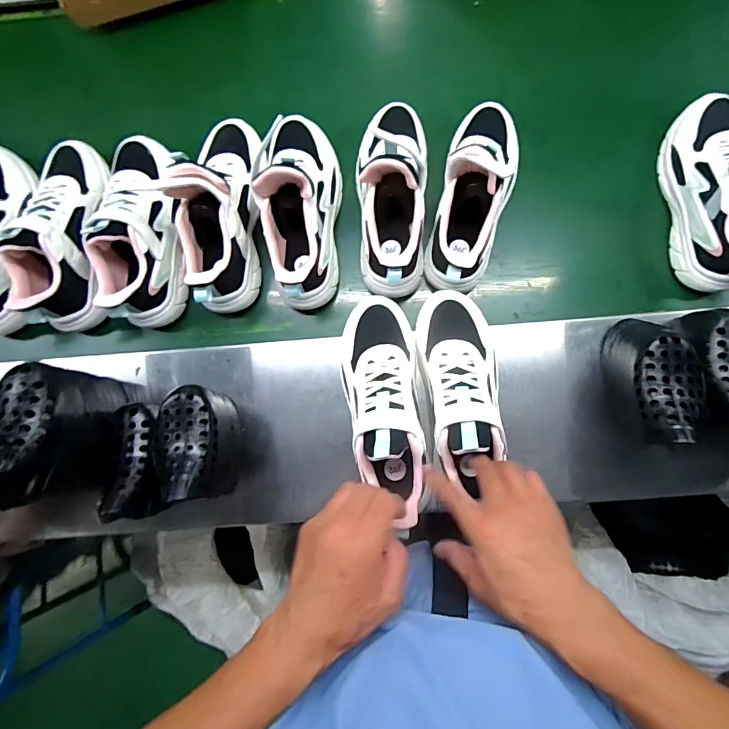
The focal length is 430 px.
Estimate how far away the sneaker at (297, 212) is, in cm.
57.0
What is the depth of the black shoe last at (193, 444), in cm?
51.8
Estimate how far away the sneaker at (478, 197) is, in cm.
55.9
